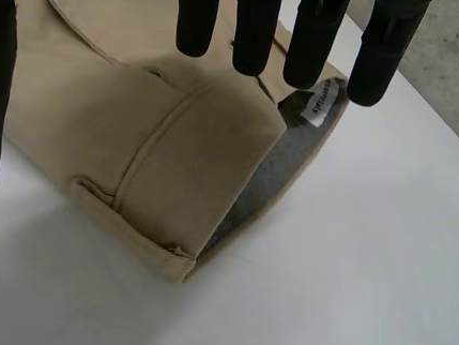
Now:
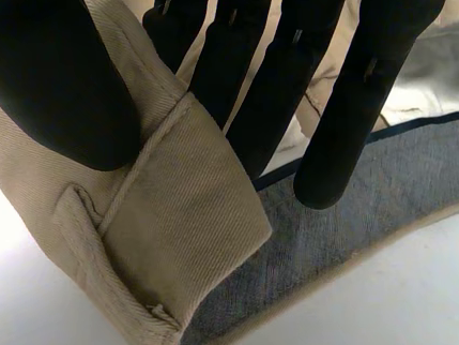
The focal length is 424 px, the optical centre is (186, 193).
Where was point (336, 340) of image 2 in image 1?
out of view
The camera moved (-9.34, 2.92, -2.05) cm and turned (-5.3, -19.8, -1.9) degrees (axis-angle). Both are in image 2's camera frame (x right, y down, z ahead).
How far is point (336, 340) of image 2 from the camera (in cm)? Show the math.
Match in image 1: out of view, so can't triangulate
Depth by eye: about 15.6 cm
